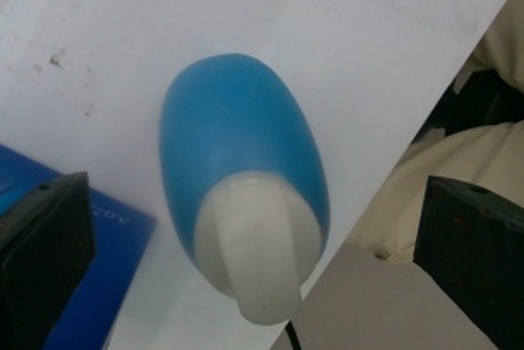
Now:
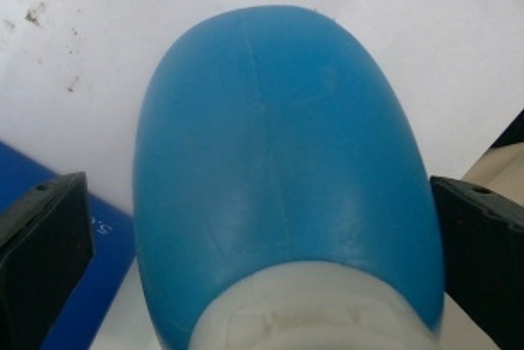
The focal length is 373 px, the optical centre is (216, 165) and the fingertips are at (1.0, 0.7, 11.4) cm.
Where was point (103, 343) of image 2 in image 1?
[126, 325]
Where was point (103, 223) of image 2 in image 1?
[123, 218]
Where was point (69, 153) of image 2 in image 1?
[90, 164]
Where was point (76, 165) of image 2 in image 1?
[95, 173]
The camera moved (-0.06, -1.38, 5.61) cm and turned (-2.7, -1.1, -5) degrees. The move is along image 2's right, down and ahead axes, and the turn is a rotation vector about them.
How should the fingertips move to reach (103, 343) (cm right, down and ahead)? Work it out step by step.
In image 1: (126, 325)
Lens distortion: small
Without the rotation = (126, 325) rotated by (2.7, 1.1, 5) degrees = (123, 296)
Shift in y = 296 - 343 = -47 px
Pixels from centre = 296 - 165 = 131 px
Depth = (focal length * move down - pixels from centre * move ahead) / shift = (373 * (-1.38) - 131 * 5.61) / (-47) = (-514.74 - 734.91) / (-47) = -1249.65 / (-47) = 26.6 cm
Right of the camera = (x - centre x) * depth / focal length = (103 - 216) * 26.6 / 373 = -8.1 cm
Down from the camera = (y - centre y) * depth / focal length = (343 - 165) * 26.6 / 373 = 12.7 cm
From the fingertips = (right, down, depth) - fingertips = (-8.1, 12.7, 26.6) - (1.0, 0.7, 11.4) = (-9.1, 12.0, 15.2) cm
Would the fingertips close on that exact spot? no
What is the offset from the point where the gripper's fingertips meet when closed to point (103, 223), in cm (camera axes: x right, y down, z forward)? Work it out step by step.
In image 1: (123, 218)
Lens distortion: small
Without the rotation = (123, 218) rotated by (2.7, 1.1, 5) degrees = (128, 192)
Shift in y = 192 - 223 = -31 px
Pixels from centre = 192 - 165 = 27 px
Depth = (focal length * move down - pixels from centre * move ahead) / shift = (373 * (-1.38) - 27 * 5.61) / (-31) = (-514.74 - 151.47) / (-31) = -666.21 / (-31) = 21.5 cm
Right of the camera = (x - centre x) * depth / focal length = (103 - 216) * 21.5 / 373 = -6.5 cm
Down from the camera = (y - centre y) * depth / focal length = (223 - 165) * 21.5 / 373 = 3.3 cm
From the fingertips = (right, down, depth) - fingertips = (-6.5, 3.3, 21.5) - (1.0, 0.7, 11.4) = (-7.5, 2.6, 10.1) cm
Would the fingertips close on that exact spot? no
